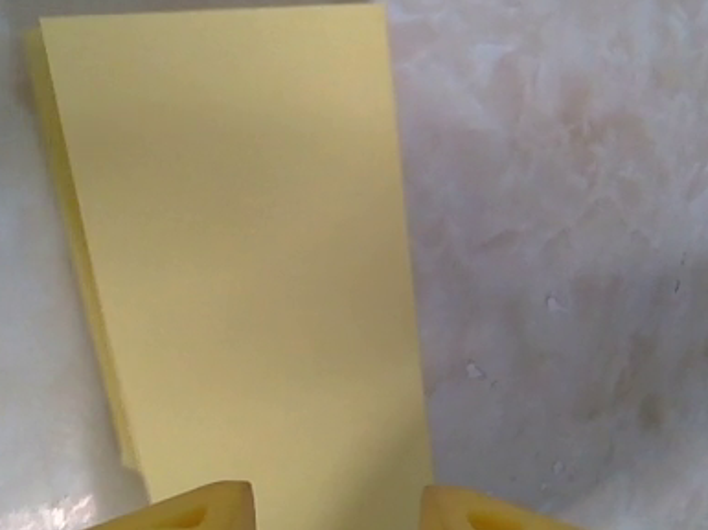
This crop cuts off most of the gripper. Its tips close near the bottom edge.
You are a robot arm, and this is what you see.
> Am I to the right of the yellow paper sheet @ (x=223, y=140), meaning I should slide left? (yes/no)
Yes
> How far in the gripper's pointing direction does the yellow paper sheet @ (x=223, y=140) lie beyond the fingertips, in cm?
9.4
